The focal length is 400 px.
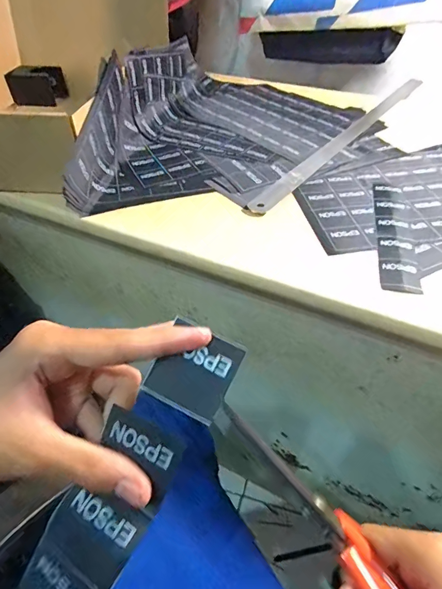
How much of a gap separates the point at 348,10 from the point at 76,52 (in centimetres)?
53.3

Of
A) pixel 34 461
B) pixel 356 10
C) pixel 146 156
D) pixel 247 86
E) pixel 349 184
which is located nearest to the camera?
pixel 34 461

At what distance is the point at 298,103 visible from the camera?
743mm

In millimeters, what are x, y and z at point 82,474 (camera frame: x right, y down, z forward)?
(-62, 81, 180)

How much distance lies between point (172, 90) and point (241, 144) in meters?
0.211

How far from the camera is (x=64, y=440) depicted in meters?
0.184

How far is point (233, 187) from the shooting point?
0.526 meters

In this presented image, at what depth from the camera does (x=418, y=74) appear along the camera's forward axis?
2.755 ft

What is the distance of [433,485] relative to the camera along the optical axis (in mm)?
535

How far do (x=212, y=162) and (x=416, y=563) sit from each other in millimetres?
501

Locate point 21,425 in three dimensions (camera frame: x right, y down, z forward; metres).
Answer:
(-0.091, 0.060, 0.184)

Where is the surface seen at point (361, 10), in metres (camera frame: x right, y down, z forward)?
(0.246, -0.498, 0.703)

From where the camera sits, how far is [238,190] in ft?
1.712

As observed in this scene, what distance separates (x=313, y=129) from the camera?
2.140ft

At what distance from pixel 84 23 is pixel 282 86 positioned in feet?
1.345

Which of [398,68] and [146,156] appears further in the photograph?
[398,68]

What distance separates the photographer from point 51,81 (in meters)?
0.756

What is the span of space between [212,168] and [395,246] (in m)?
0.267

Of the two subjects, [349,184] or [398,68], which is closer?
[349,184]

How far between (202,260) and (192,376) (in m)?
0.257

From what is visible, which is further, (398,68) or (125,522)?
(398,68)

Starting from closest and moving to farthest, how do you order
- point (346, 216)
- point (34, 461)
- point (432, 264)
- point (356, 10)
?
point (34, 461)
point (432, 264)
point (346, 216)
point (356, 10)

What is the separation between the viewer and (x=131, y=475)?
0.179 meters
